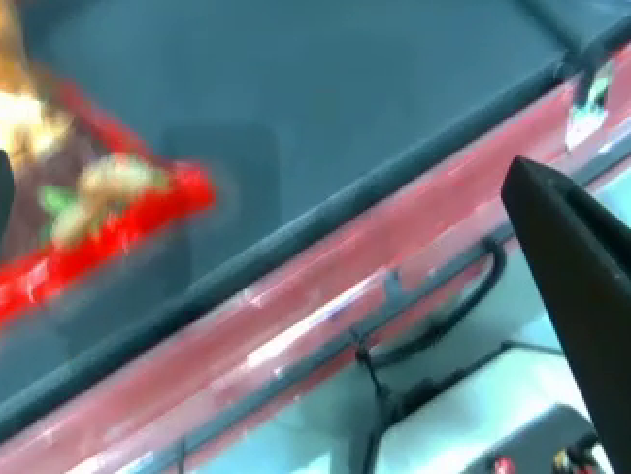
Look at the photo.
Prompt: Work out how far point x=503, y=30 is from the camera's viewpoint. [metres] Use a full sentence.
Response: The distance from the camera to point x=503, y=30 is 0.271 m.

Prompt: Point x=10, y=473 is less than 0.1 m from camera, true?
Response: No.

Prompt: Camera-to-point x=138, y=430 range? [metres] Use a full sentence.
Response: Relative to the camera, point x=138, y=430 sits at a depth of 0.247 m.

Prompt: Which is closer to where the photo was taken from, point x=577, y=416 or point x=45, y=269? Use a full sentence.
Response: In the comparison between point x=577, y=416 and point x=45, y=269, the closer to the camera is point x=45, y=269.

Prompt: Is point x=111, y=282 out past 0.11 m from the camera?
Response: Yes.

